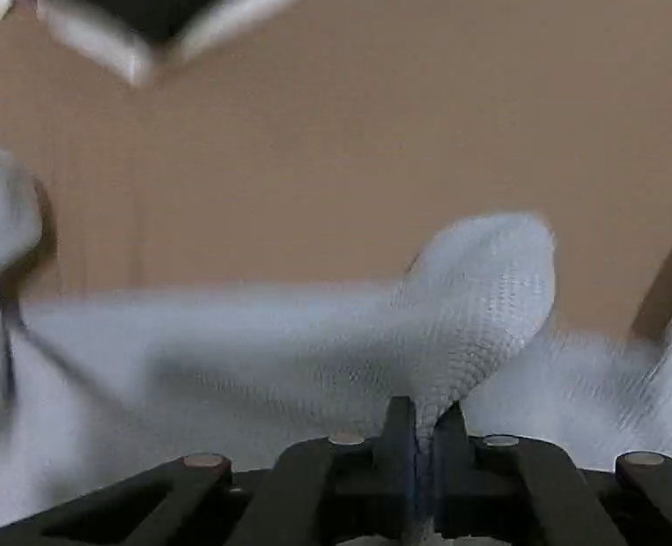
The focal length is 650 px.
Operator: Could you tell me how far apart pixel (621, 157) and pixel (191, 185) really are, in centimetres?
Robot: ~23.1 centimetres
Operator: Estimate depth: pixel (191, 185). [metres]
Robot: ~0.361 metres
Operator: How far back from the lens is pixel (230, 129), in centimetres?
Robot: ~39.4 centimetres
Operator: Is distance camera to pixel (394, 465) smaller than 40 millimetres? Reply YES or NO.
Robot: NO
